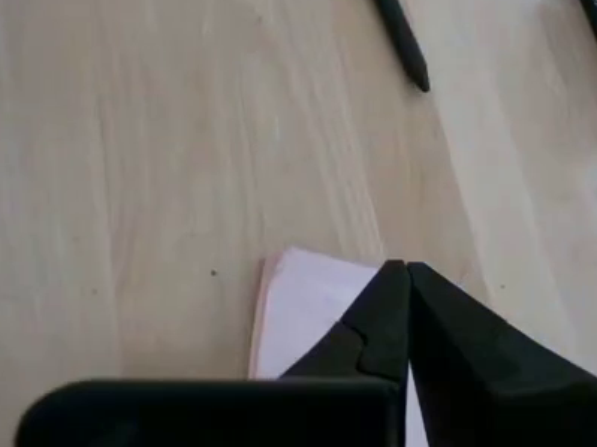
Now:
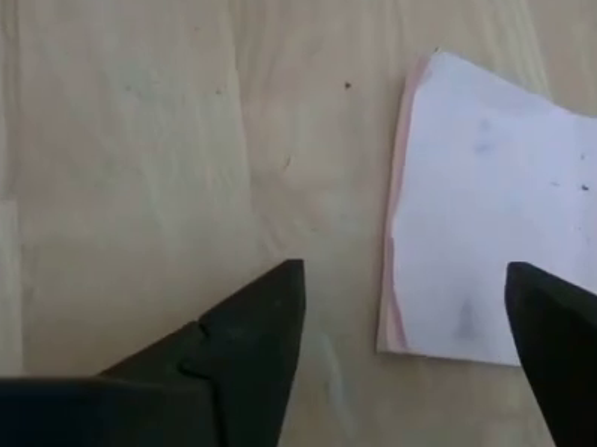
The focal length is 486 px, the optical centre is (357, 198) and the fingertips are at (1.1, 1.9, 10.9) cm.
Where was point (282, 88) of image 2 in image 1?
[154, 281]
